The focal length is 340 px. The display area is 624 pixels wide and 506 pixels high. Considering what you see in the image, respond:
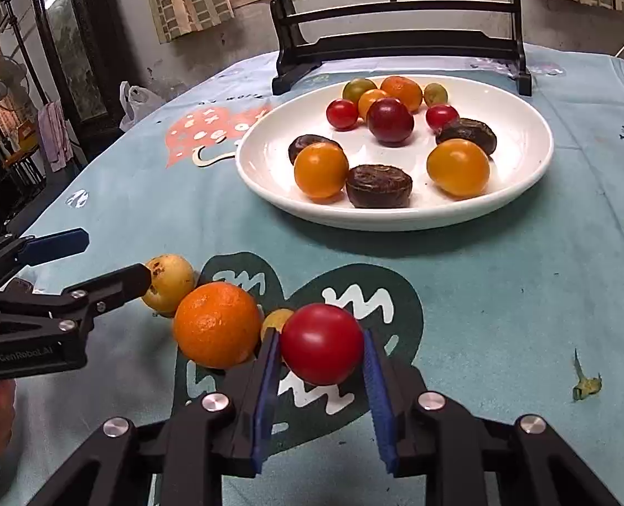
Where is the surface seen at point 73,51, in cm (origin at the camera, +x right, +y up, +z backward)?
(-117.5, 97.6, -113.6)

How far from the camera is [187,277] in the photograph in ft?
0.66

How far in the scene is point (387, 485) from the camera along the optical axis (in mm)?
112

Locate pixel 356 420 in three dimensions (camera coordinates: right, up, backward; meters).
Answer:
(0.019, -0.074, -0.137)

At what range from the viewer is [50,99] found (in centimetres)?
144.2

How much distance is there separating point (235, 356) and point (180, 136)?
348mm

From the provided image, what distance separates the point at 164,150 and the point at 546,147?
0.41 m

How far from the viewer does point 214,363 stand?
0.500 feet

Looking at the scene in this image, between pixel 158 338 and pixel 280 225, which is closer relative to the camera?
pixel 158 338

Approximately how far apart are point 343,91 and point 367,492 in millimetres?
360

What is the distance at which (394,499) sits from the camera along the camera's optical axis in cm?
10.6

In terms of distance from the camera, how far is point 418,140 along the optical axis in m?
0.27

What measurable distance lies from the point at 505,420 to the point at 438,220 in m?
0.10

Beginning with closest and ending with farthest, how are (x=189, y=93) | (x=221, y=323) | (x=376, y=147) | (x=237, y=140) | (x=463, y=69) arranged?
(x=221, y=323) < (x=376, y=147) < (x=237, y=140) < (x=463, y=69) < (x=189, y=93)

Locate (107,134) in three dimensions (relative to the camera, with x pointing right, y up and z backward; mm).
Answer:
(-1026, 590, -1406)

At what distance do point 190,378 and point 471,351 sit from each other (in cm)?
14.6

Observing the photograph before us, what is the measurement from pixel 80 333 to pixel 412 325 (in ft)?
0.50

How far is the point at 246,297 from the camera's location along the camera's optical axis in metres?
0.17

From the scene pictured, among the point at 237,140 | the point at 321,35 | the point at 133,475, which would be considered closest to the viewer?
the point at 133,475

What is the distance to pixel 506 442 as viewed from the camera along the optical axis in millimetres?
62

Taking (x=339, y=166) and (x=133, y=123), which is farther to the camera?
(x=133, y=123)

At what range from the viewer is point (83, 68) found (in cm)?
118.9

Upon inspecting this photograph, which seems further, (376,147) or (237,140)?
(237,140)
